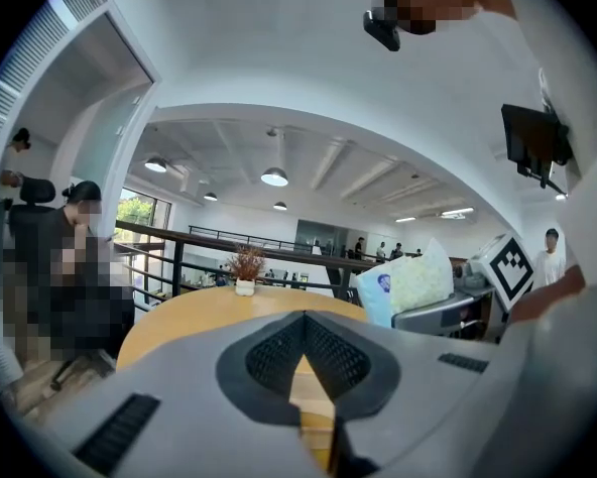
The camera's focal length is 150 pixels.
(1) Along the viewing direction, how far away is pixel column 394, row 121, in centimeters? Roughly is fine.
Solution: 102 centimeters
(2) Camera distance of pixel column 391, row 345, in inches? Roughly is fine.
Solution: 2 inches
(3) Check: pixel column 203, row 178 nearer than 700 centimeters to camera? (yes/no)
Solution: yes
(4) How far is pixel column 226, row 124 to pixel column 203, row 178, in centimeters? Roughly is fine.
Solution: 180 centimeters
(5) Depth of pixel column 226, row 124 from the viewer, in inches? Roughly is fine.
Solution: 98 inches
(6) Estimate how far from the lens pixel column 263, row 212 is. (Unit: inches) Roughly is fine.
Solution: 208 inches
